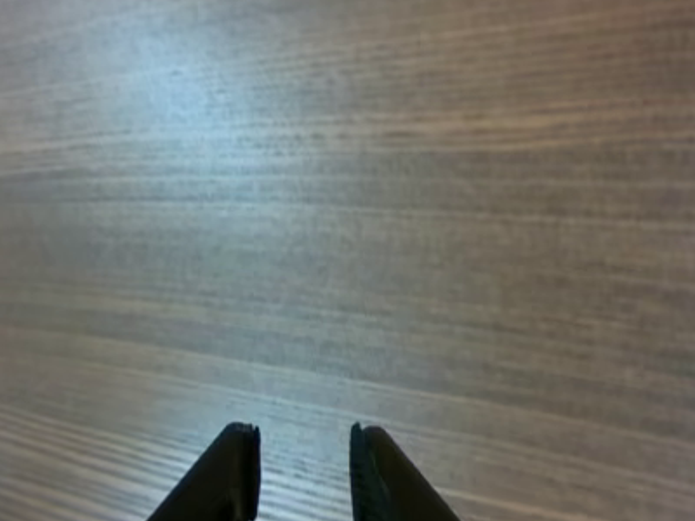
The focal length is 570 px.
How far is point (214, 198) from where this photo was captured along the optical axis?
221 millimetres

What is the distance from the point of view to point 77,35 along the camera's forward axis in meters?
0.24

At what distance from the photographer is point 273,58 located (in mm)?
203

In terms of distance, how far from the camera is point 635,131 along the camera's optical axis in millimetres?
166

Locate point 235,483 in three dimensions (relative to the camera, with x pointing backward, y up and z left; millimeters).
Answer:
(-76, -30, 15)

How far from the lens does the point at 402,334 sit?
0.20m

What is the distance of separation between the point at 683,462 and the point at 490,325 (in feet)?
0.22

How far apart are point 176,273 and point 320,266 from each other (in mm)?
67

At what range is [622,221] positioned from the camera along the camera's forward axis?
17.1 cm

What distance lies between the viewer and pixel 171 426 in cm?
24.7

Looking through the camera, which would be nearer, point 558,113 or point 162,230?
point 558,113

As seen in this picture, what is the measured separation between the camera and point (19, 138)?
0.26 meters

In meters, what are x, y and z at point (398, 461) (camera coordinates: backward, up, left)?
(-0.078, -0.027, -0.007)

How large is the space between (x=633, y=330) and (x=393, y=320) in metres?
0.07

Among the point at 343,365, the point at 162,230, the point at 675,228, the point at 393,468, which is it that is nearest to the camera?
the point at 393,468

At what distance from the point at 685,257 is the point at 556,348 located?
44 mm

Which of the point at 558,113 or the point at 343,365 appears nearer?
the point at 558,113

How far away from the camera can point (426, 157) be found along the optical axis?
0.618 feet

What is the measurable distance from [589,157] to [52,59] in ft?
0.74

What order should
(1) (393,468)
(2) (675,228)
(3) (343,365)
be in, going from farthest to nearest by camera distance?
(3) (343,365)
(2) (675,228)
(1) (393,468)

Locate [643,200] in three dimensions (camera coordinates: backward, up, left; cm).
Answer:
(-16.8, 1.7, -8.5)

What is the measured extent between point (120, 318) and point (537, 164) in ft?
0.61

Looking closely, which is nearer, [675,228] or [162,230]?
[675,228]
